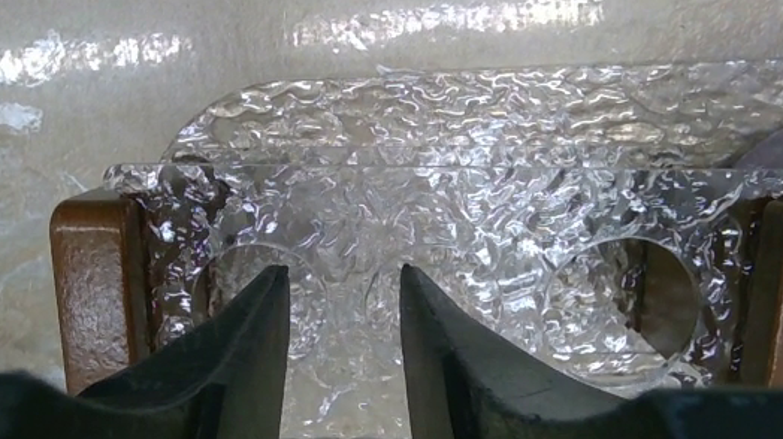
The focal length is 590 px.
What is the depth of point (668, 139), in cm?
20.9
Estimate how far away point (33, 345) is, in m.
0.23
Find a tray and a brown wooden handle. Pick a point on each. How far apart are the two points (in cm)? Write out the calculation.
Tray: pixel (457, 178), depth ≈ 14.5 cm
Brown wooden handle: pixel (96, 291), depth ≈ 14.0 cm
Difference in the image plane ≈ 9.1 cm
Depth difference = 14.5 - 14.0 = 0.5 cm
Distance = √(difference in the image plane² + depth difference²) = √(9.1² + 0.5²) = 9.1 cm
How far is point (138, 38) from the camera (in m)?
0.21
